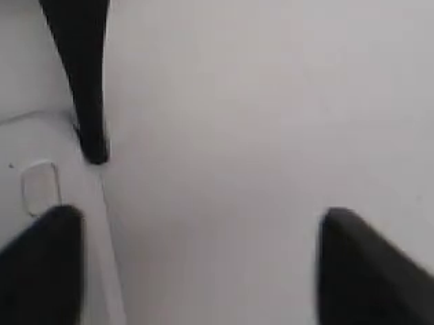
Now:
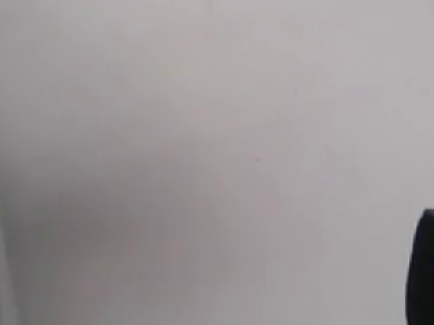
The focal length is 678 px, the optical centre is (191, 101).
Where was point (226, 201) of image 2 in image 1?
hidden
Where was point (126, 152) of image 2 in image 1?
[247, 269]
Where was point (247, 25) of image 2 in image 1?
[362, 132]
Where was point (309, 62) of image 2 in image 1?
[430, 167]
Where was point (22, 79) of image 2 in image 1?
[148, 199]
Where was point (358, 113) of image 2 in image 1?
out of view
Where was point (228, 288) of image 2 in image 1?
out of view
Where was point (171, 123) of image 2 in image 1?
[290, 237]
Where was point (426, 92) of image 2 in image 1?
out of view
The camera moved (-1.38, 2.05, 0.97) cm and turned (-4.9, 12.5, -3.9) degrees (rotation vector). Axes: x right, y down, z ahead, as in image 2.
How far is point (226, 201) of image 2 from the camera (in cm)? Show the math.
Match in image 1: hidden, so can't triangulate
Estimated depth ≈ 22.6 cm
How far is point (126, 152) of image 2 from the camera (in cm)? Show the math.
Match in image 1: (247, 269)
Lens distortion: small
Without the rotation = (247, 269) rotated by (4.9, -12.5, 3.9) degrees = (89, 208)
Disparity in y = 208 - 152 = 56 px
Pixels from centre = 208 - 101 = 107 px
Depth = (focal length * move down - pixels from centre * move ahead) / disparity = (678 * 2.05 - 107 * 0.97) / 56 = (1389.9 - 103.79) / 56 = 1286.11 / 56 = 23.0 cm
